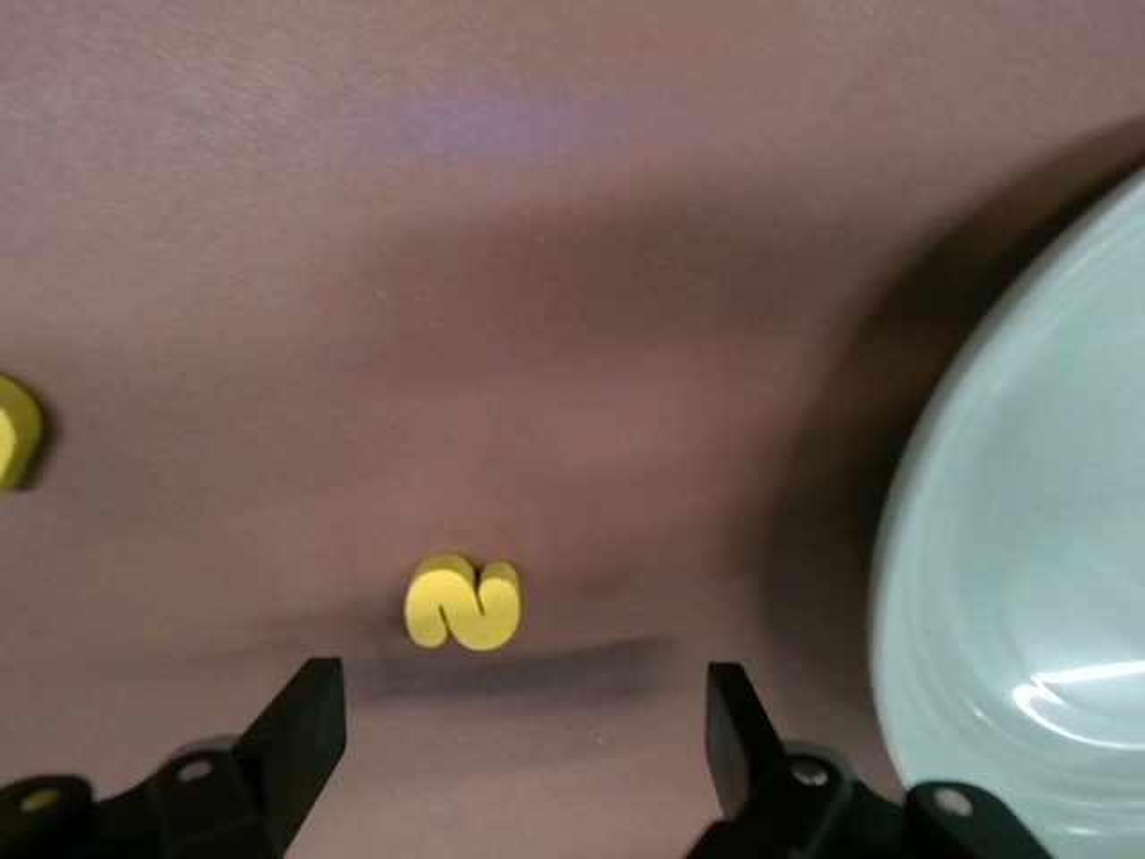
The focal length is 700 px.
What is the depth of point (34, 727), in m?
0.163
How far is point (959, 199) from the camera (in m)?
0.134
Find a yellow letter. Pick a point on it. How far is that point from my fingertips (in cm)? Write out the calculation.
Where the fingertips would meet: at (531, 684), depth ≈ 16.4 cm
Yellow letter: at (448, 600), depth ≈ 14.9 cm
Forward = object depth - fingertip depth = 14.9 - 16.4 = -1.5 cm
Right of the fingertips ≈ -1.7 cm
Down from the fingertips ≈ -2.3 cm
Straight-line distance = sqrt(forward^2 + right^2 + down^2) = sqrt((-1.5)^2 + (-1.7)^2 + (-2.3)^2) = 3.2 cm
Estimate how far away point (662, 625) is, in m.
0.163
